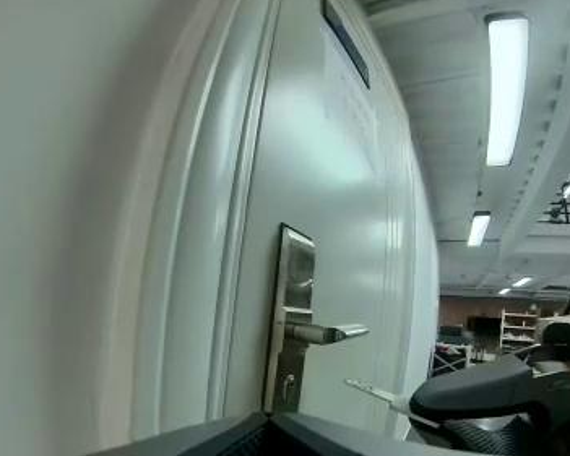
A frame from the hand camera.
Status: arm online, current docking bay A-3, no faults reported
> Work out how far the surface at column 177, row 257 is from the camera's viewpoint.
17.0cm
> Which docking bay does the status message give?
Bay A-3
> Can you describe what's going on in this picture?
The camera is very close to a pale door with a metal lever and a lock plate, and a sheet of paper is stuck higher up on it. Dark mechanical parts poke in from the bottom and the right. Beyond the door is a large indoor space with lit ceiling lights and shelving at the back.
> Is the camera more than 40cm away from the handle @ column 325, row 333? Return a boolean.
False
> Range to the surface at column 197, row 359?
17.0cm
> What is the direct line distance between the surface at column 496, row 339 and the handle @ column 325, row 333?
520.8cm
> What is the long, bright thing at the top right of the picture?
It's a ceiling light that is switched on.
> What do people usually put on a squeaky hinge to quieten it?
A little oil or lubricant
